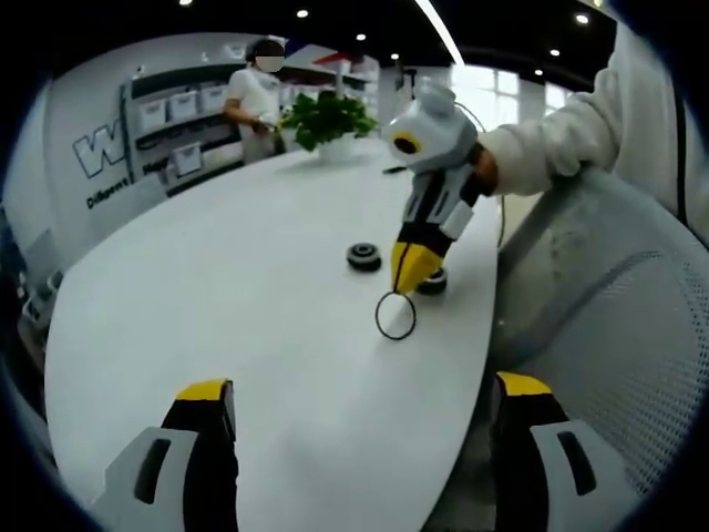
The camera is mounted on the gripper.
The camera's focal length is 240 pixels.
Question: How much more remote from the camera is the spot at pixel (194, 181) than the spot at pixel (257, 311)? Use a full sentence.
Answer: From the viewpoint, the spot at pixel (194, 181) is farther than the spot at pixel (257, 311) by approximately 162.0 cm.

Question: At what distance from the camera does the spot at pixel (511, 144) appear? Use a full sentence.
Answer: The distance between the lens and the spot at pixel (511, 144) is 19.8 cm.

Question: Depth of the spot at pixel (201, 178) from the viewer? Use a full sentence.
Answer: From the look of it, the spot at pixel (201, 178) is 191.8 cm from the camera.

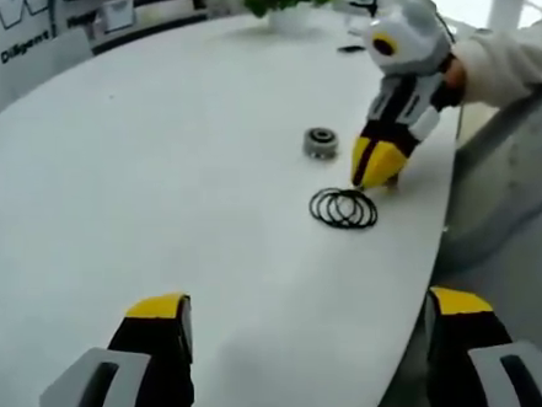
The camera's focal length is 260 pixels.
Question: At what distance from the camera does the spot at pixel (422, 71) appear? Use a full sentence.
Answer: The distance between the lens and the spot at pixel (422, 71) is 19.5 cm.

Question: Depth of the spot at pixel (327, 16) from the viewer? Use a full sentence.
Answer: From the look of it, the spot at pixel (327, 16) is 122.5 cm from the camera.

